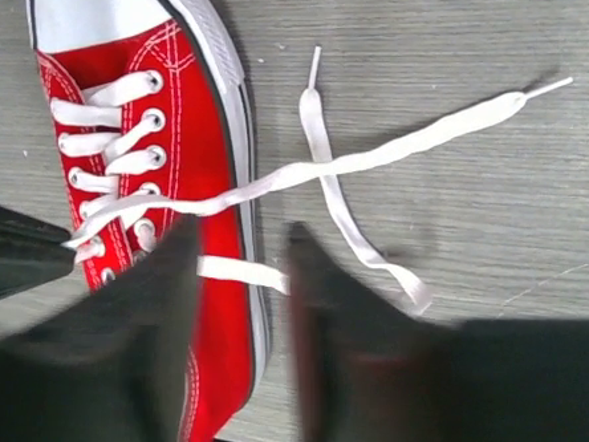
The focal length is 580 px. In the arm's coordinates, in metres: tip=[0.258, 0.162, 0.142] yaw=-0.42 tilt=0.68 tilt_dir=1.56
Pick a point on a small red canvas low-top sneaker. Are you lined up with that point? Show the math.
Small red canvas low-top sneaker: pixel (130, 40)
Where the gripper would land if it went straight down: (332, 129)
Gap right in the picture ≈ -0.078 m
Gap up in the picture ≈ 0.042 m
Picture right, in the arm's axes = (cos(yaw), sin(yaw)) = (cos(-0.42), sin(-0.42)) = (0.913, -0.408)
Picture up, in the arm's axes = (-sin(yaw), cos(yaw)) = (0.408, 0.913)
Move = gap right · picture right + gap up · picture up = -0.078 · (0.913, -0.408) + 0.042 · (0.408, 0.913) = (-0.054, 0.070) m
Goal = tip + move = (0.258, 0.162) + (-0.054, 0.070) = (0.204, 0.232) m
Length of the move = √((-0.054)² + 0.070²) = 0.088 m
Lined up (within 0.02 m)? 0.088 ≥ 0.02, so no
